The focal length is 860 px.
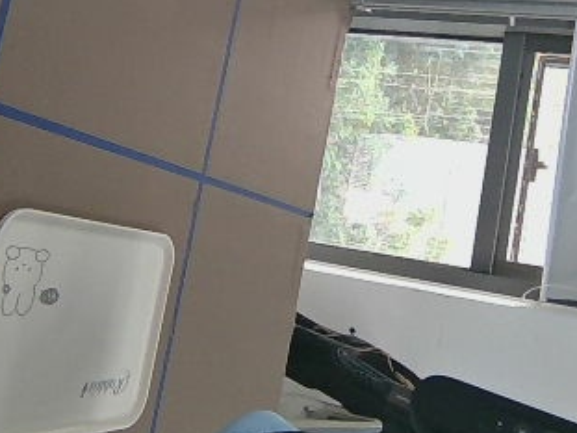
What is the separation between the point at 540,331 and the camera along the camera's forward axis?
2.43 meters

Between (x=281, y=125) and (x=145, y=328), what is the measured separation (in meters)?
0.40

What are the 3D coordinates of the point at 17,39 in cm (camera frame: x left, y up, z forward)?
(23.9, 15.5, 75.2)

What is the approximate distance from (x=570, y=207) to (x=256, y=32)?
162.1 centimetres

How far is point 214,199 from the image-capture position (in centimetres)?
113.1

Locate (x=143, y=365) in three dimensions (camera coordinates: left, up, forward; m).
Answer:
(0.169, -0.173, 1.029)

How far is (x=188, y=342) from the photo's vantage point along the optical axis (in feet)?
3.71

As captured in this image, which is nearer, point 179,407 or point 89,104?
point 89,104

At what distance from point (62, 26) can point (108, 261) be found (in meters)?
0.26

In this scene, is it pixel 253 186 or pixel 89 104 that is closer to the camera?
pixel 89 104

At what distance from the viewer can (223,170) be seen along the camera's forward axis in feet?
3.74

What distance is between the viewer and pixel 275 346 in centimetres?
139.6

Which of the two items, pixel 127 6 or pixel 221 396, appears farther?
pixel 221 396

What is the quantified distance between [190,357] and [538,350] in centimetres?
153.9

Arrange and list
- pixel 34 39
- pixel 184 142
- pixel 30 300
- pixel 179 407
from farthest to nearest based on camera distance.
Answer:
pixel 179 407, pixel 184 142, pixel 30 300, pixel 34 39

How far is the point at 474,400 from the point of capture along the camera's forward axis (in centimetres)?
35.0

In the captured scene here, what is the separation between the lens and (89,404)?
3.079 feet

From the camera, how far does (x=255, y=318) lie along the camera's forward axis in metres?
1.30

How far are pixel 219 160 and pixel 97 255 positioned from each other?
27.0 centimetres

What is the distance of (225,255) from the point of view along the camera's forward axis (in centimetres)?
118.4

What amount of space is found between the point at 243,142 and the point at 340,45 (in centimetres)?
35.8

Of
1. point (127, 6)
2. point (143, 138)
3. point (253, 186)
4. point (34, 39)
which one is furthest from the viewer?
point (253, 186)

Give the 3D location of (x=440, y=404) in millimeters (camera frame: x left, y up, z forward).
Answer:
(-61, -75, 352)
